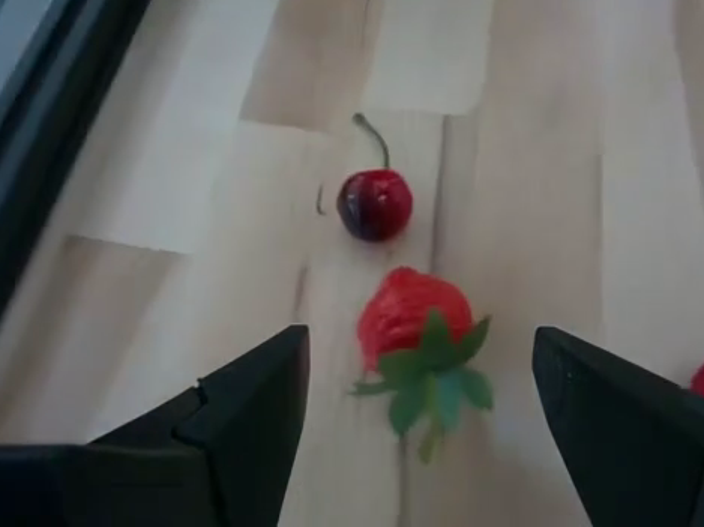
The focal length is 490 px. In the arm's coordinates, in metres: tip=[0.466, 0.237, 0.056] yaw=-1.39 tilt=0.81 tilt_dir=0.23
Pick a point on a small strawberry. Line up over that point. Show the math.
Small strawberry: pixel (421, 337)
Going straight down, the gripper lands at: (423, 360)
Offset right in the image: about 0.000 m
Offset up in the image: about 0.005 m
Image right, in the arm's axes = (cos(yaw), sin(yaw)) = (cos(-1.39), sin(-1.39)) = (0.180, -0.984)
Image up, in the arm's axes = (-sin(yaw), cos(yaw)) = (0.984, 0.180)
Move = offset right * image right + offset up * image up = 0.000 * (0.180, -0.984) + 0.005 * (0.984, 0.180) = (0.005, 0.001) m
Goal = tip + move = (0.466, 0.237) + (0.005, 0.001) = (0.471, 0.238) m
Length of the move = sqrt(0.005^2 + 0.001^2) = 0.005 m
Lined up already (within 0.02 m)? 0.005 < 0.02, so yes
